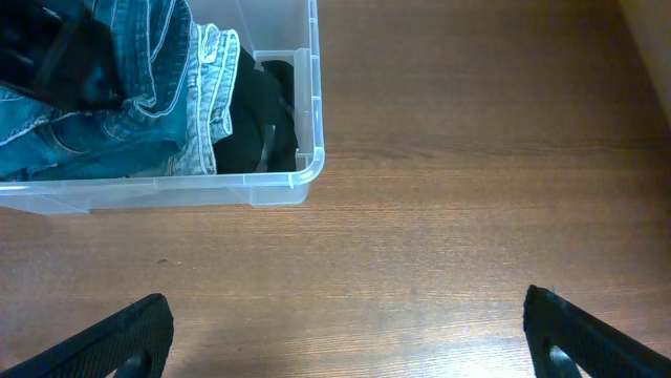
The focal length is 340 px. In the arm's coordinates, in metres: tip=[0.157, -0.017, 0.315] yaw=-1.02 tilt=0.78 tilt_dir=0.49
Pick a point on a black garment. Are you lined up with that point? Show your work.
Black garment: at (262, 101)
Where the gripper would land, going straight down: (317, 312)
Gap right in the image: about -0.069 m
Gap up in the image: about 0.228 m
Image right, in the arm's axes = (cos(yaw), sin(yaw)) = (cos(-1.02), sin(-1.02)) = (0.523, -0.852)
Image up, in the arm's axes = (-sin(yaw), cos(yaw)) = (0.852, 0.523)
Move = gap right * image right + gap up * image up = -0.069 * (0.523, -0.852) + 0.228 * (0.852, 0.523) = (0.158, 0.178) m
Target = tip + move = (0.157, -0.017) + (0.158, 0.178) = (0.315, 0.161) m
Length of the move = sqrt(0.158^2 + 0.178^2) = 0.238 m
Lined up (within 0.02 m)? 0.238 >= 0.02, so no
